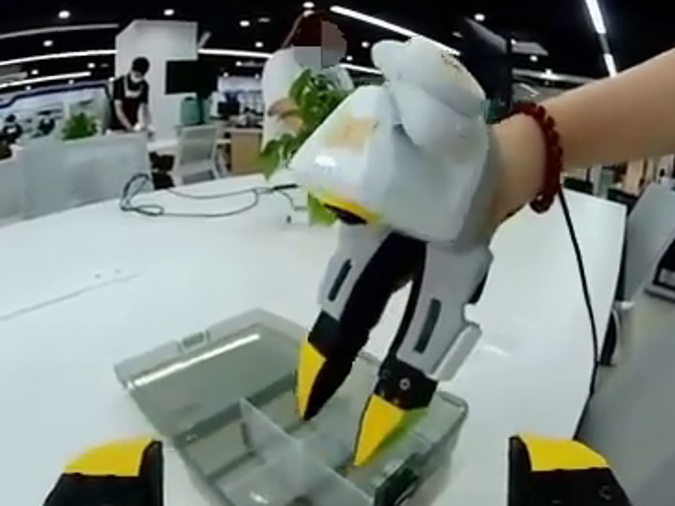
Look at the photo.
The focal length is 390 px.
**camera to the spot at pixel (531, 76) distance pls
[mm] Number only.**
5064

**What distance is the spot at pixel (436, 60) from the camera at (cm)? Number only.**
12.2

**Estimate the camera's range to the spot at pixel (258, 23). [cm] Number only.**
519.0

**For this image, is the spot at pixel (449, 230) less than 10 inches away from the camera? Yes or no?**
Yes.

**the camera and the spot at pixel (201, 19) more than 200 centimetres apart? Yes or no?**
Yes.

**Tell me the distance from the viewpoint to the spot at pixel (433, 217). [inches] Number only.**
5.8

